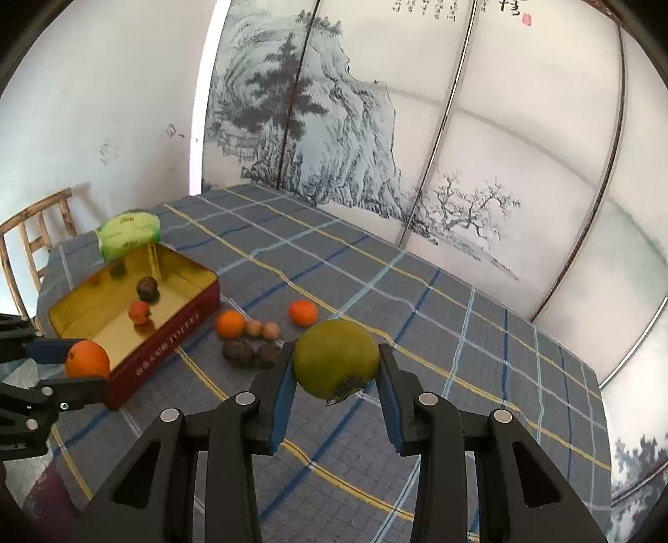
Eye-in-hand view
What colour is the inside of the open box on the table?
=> Gold
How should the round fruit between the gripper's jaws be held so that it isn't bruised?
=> Gently, with light, even pressure
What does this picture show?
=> A robot gripper holds a round green fruit above a table with a plaid cloth, where an open box and other fruits sit in front of a panel painted with a mountain and trees.
Let me know the depth of the spot at pixel (486, 181). Measure in centimetres.
=> 57.1
